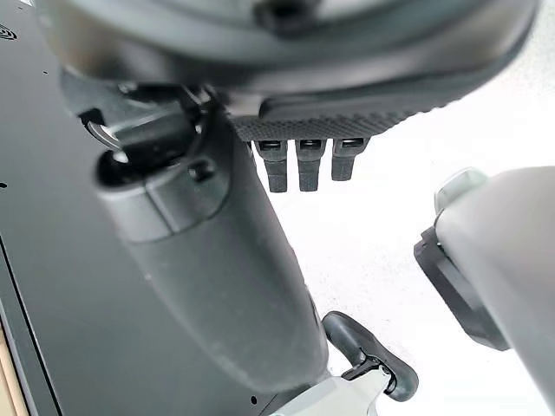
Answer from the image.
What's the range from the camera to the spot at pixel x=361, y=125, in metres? Approximately 0.074 m
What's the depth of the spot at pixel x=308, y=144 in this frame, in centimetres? Approximately 13.5 cm
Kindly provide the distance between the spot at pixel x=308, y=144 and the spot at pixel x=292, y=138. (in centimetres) Approximately 4.9 cm
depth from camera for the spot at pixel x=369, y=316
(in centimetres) Approximately 49.3 cm
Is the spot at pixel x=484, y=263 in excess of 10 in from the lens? No
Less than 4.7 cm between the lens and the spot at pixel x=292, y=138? No
